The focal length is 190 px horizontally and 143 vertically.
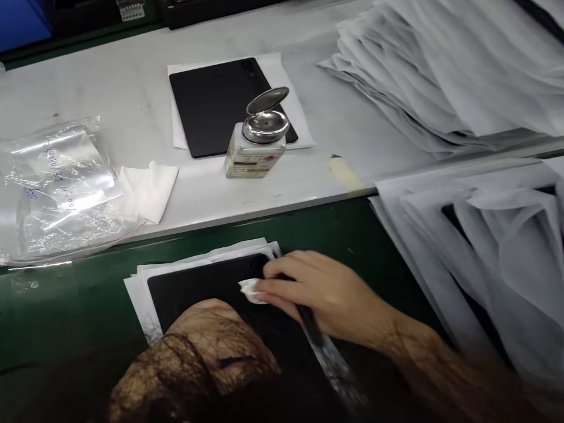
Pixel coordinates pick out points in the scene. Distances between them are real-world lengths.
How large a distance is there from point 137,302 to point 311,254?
0.22 metres

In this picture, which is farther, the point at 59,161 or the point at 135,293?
the point at 135,293

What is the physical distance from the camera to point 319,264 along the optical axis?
0.741 feet

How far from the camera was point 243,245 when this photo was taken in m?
0.26

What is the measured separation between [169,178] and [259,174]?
4.78 inches

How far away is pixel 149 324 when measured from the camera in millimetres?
192

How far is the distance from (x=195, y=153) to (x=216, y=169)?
4.7 centimetres

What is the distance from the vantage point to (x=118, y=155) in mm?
209

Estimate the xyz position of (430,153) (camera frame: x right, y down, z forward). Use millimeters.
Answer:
(172, -101, 366)

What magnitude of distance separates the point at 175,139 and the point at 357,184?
0.26 m

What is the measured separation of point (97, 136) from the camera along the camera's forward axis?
7.90 inches

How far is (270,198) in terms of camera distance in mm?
276

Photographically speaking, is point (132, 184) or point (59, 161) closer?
point (59, 161)

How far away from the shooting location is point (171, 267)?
21.6cm

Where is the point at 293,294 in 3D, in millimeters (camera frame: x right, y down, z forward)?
(9, 101, 205)

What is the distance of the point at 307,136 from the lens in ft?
1.04

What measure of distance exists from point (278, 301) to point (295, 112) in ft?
1.11

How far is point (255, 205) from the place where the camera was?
0.27m

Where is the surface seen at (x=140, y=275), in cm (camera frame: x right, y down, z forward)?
(-16.8, 11.5, 19.6)

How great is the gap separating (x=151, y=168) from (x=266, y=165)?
15.7cm
